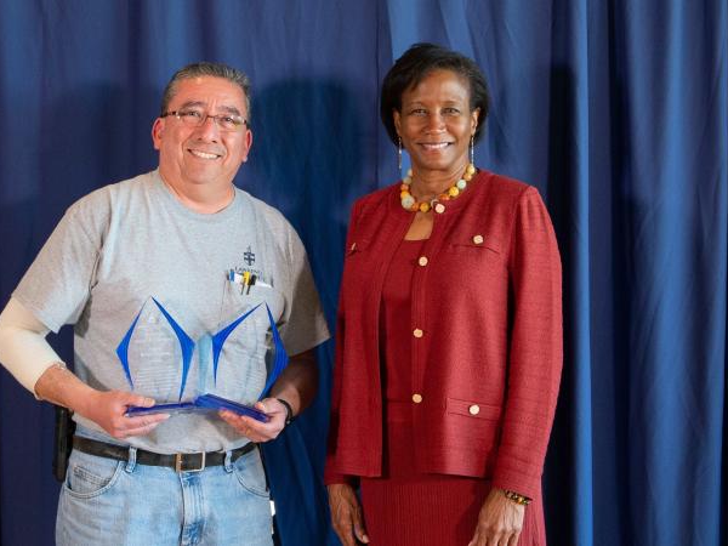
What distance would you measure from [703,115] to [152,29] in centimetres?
143

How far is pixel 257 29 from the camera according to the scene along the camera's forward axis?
2.15 meters

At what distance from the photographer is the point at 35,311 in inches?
62.4

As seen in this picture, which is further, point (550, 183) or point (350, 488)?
point (550, 183)

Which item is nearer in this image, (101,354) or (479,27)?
(101,354)

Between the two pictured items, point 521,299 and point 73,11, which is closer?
point 521,299

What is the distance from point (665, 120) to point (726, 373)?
0.65 m

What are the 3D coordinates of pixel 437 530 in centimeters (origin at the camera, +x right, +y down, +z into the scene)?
(14, 49, 153)

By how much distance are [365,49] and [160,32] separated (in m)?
0.55

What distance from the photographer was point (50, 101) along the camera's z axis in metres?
2.11

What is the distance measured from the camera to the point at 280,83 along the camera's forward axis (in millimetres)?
2146

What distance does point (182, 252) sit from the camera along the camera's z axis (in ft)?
5.46

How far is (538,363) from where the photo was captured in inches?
58.4

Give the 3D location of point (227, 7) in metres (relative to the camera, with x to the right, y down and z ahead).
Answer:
(-0.36, -0.71, 2.13)

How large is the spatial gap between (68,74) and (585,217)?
1399 mm

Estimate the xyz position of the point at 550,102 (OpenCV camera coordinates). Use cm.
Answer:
(48, -44, 210)

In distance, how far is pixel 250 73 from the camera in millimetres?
2149

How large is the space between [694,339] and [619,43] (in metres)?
0.78

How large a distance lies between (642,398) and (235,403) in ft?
3.53

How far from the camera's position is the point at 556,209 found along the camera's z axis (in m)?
2.10

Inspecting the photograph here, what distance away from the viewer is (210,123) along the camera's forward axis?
1.68 m
